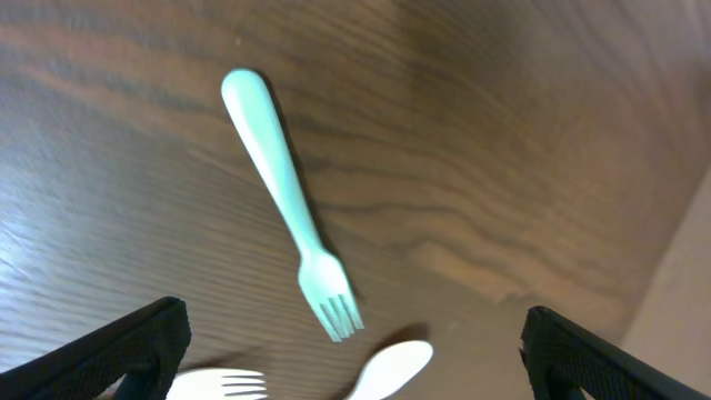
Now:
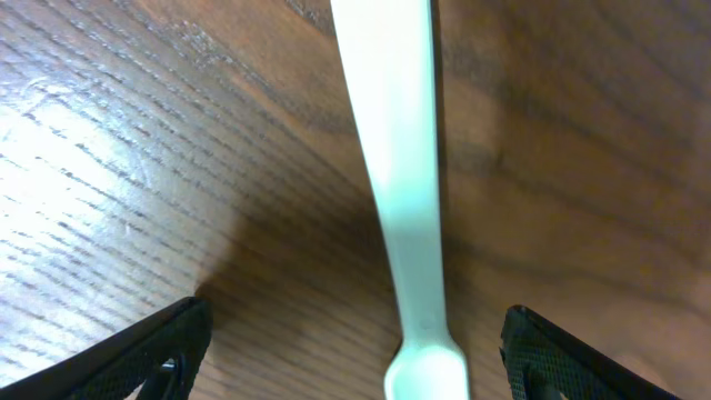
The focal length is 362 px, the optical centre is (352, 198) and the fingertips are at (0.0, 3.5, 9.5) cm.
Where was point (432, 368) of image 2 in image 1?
[323, 270]
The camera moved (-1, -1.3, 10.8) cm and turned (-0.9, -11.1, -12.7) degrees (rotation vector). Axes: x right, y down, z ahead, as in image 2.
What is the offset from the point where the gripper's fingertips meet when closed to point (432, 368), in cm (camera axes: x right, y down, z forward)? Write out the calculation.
Match in image 1: (323, 270)
Lens distortion: small
With the camera's turn undone = (323, 270) rotated by (0.9, 11.1, 12.7) degrees = (378, 264)
Disparity in y = 264 − 368 = -104 px
Pixels from centre = 264 − 198 = 66 px
Depth = (focal length × move down − pixels from centre × move ahead) / disparity = (362 × (-1.3) − 66 × 10.8) / (-104) = (-470.6 − 712.8) / (-104) = -1183.4 / (-104) = 11.4 cm
Right of the camera = (x − centre x) × depth / focal length = (432 − 352) × 11.4 / 362 = 2.5 cm
Down from the camera = (y − centre y) × depth / focal length = (368 − 198) × 11.4 / 362 = 5.4 cm
Offset = (right, down, depth) − fingertips = (2.5, 5.4, 11.4) − (0.0, 3.5, 9.5) = (2.5, 1.9, 1.9) cm
Would the fingertips close on that exact spot? no
